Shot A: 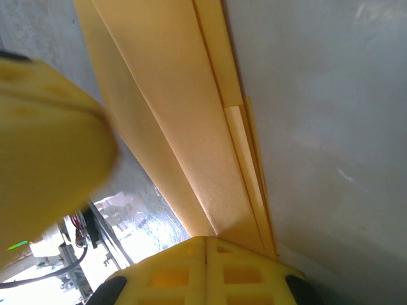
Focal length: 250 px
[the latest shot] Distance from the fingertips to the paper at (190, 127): 47mm.
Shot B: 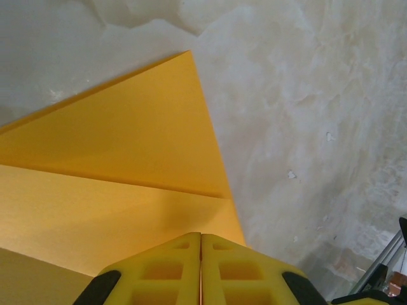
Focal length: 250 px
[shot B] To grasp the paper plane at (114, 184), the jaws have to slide left.
